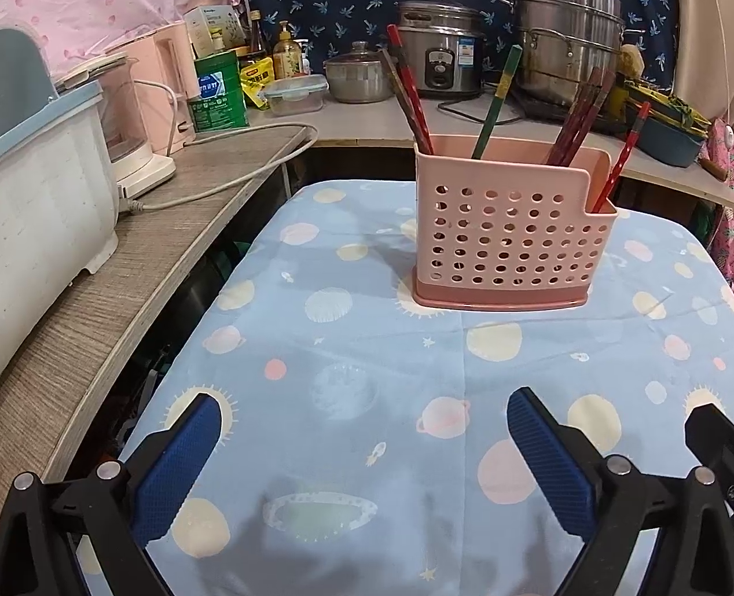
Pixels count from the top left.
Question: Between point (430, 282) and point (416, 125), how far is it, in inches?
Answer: It comes to 5.4 in.

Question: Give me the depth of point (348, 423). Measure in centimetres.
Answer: 25.1 cm or so.

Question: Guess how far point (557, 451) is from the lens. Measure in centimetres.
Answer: 7.6 cm or so.

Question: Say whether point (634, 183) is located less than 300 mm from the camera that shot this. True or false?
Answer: False.

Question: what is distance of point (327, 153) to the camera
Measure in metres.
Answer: I'd say 0.625 m.

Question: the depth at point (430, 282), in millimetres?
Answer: Estimated at 318 mm.

